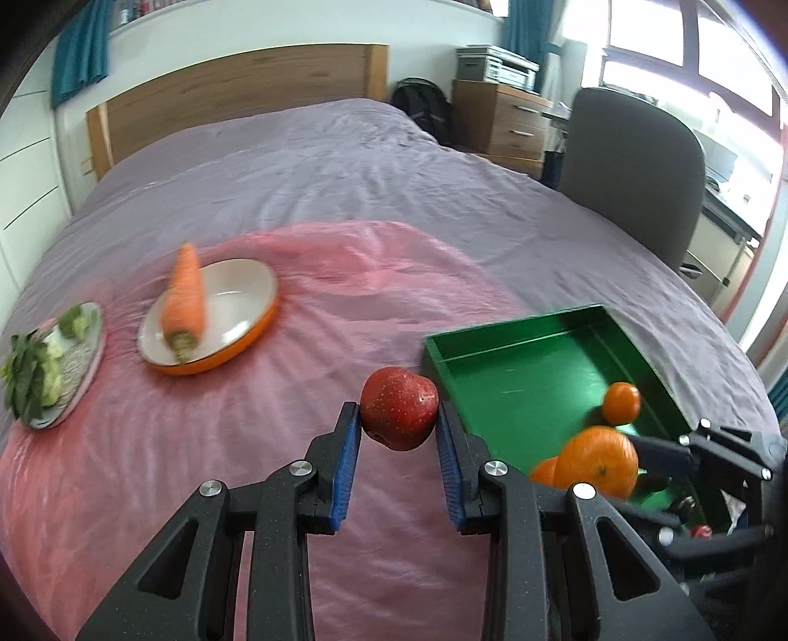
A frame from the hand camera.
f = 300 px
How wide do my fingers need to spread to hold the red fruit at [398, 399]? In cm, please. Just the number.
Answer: 2.8
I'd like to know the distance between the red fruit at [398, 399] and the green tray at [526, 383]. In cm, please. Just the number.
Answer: 17.6
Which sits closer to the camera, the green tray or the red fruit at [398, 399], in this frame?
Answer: red fruit
